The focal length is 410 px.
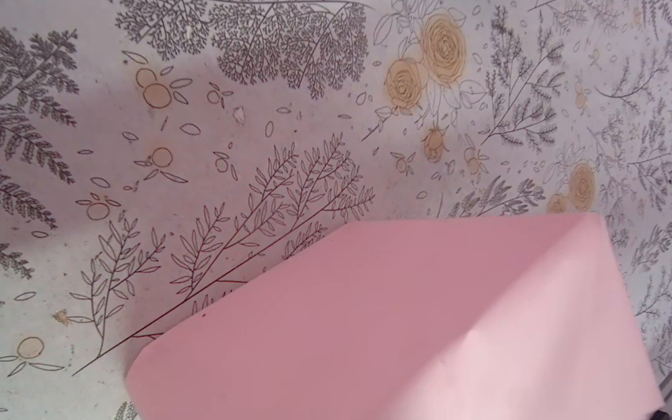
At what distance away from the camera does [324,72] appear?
22.9cm

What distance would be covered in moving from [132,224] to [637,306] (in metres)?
0.476

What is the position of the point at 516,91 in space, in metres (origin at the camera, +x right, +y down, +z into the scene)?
(0.129, -0.077, 0.319)

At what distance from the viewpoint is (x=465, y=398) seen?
9.5 centimetres

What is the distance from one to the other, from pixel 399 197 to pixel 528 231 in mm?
127

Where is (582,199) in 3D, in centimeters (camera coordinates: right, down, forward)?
(20.9, -0.6, 36.8)

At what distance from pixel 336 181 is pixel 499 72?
0.155 metres

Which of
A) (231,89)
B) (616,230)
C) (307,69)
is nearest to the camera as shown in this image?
(231,89)

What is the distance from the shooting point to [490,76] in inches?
11.92

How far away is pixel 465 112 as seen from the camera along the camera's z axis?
0.289 meters

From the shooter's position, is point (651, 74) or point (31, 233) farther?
point (651, 74)

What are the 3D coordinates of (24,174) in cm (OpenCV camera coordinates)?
(-11.9, -1.2, 15.4)

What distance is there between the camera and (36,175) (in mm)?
156

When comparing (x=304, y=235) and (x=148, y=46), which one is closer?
(x=148, y=46)

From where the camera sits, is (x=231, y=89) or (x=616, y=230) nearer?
(x=231, y=89)

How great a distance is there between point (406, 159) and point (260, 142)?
9.5cm

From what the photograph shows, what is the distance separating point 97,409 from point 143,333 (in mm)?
34

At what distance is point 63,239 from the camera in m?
0.159

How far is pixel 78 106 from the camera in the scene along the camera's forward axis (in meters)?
0.165

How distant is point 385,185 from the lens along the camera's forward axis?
0.820ft

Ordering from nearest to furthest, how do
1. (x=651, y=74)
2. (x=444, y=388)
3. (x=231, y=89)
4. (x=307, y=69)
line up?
(x=444, y=388) < (x=231, y=89) < (x=307, y=69) < (x=651, y=74)

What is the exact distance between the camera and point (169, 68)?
7.29 inches

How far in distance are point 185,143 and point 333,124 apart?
0.081 m
